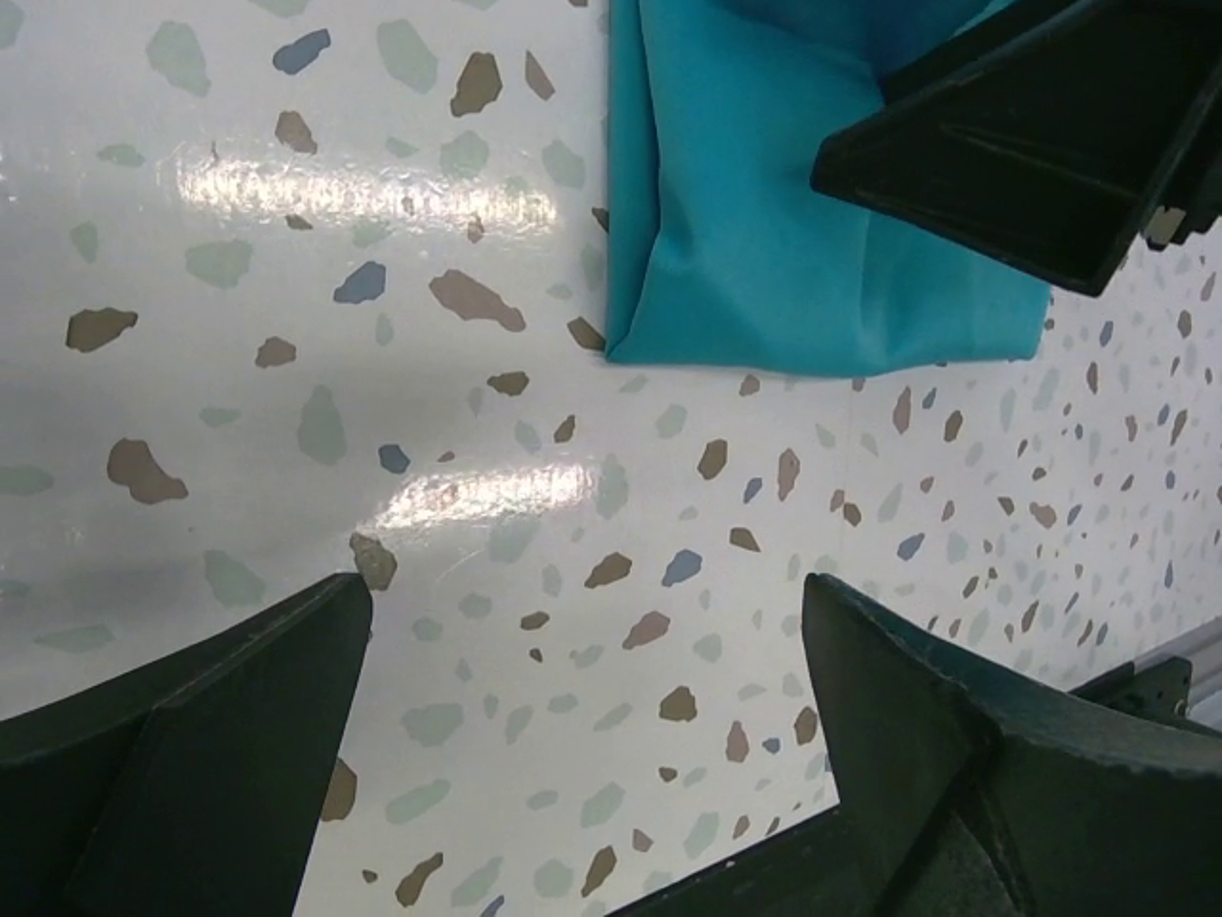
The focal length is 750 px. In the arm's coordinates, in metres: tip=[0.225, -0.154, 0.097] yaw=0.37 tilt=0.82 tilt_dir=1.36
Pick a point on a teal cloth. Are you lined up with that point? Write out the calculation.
Teal cloth: at (739, 268)
Where the gripper would land if lowered straight down: (440, 498)
Offset right in the image ~ 0.082 m
Offset up in the image ~ 0.069 m
Image right, in the arm's axes = (cos(yaw), sin(yaw)) = (cos(0.37), sin(0.37)) = (0.932, 0.362)
Image up, in the arm's axes = (-sin(yaw), cos(yaw)) = (-0.362, 0.932)
Move = offset right * image right + offset up * image up = 0.082 * (0.932, 0.362) + 0.069 * (-0.362, 0.932) = (0.051, 0.094) m
Target = tip + move = (0.225, -0.154) + (0.051, 0.094) = (0.276, -0.060) m
Length of the move = sqrt(0.051**2 + 0.094**2) = 0.107 m
Lined up (within 0.02 m)? 0.107 >= 0.02, so no
